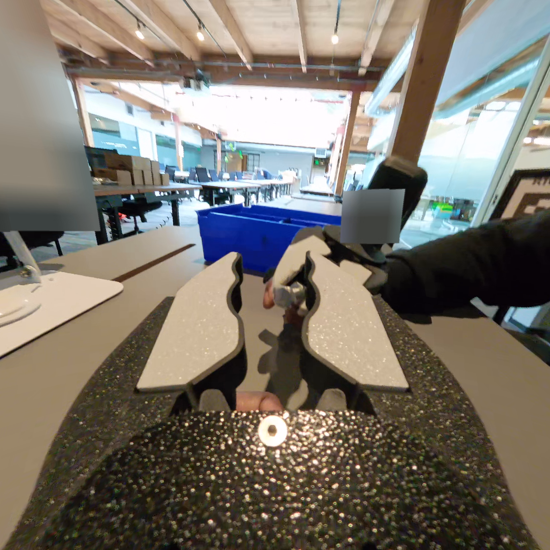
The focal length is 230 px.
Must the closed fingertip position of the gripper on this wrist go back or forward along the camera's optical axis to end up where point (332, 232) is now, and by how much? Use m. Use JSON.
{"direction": "forward", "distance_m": 0.097}

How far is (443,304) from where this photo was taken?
358mm

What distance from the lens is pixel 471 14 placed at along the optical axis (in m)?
3.21

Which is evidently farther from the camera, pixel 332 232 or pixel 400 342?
pixel 332 232

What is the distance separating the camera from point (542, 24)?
208.8cm

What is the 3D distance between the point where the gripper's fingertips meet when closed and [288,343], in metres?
0.15

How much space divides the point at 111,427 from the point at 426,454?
0.07m

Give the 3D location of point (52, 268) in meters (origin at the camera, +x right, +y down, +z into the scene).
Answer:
(-0.371, -0.010, 0.385)

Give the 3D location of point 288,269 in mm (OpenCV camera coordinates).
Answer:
(10, -4, 170)

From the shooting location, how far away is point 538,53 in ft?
7.04

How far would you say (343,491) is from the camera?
0.04 meters

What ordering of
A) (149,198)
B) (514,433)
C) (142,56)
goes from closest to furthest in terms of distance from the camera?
(514,433)
(149,198)
(142,56)

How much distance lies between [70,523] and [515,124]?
3567 mm

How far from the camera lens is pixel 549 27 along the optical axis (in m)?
2.02

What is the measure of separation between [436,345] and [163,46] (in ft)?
23.84

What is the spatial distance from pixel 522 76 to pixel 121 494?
3.96 metres

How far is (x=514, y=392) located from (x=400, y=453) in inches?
11.46

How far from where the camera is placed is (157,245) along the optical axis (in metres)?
0.55

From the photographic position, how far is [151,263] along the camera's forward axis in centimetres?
44.5

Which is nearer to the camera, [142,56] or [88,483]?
[88,483]

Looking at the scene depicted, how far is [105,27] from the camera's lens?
421.5 cm

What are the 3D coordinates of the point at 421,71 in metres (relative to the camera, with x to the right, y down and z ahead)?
(0.855, -1.186, 1.343)

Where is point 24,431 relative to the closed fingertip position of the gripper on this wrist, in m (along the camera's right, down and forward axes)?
(-0.169, 0.116, 0.012)

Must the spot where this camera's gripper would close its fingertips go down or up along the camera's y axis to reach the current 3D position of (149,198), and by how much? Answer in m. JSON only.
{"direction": "up", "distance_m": 0.728}

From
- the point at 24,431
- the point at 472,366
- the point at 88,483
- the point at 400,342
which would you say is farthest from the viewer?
the point at 472,366

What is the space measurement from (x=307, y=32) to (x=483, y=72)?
3074 mm

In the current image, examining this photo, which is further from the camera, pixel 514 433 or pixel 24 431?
pixel 514 433
